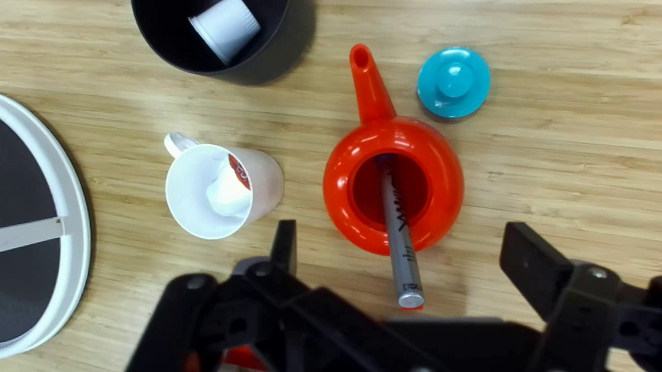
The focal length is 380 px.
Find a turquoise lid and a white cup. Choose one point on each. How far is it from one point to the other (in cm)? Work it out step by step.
Turquoise lid: at (453, 75), depth ≈ 29.7 cm
White cup: at (214, 204), depth ≈ 32.5 cm
Difference in the image plane ≈ 22.1 cm
Depth difference = 32.5 − 29.7 = 2.8 cm
Total distance = √(difference in the image plane² + depth difference²) = √(22.1² + 2.8²) = 22.3 cm
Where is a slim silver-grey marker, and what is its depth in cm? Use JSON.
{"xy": [403, 253], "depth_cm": 21.9}
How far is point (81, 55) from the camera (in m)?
0.394
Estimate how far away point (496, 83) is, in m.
0.311
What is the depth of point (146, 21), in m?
0.287
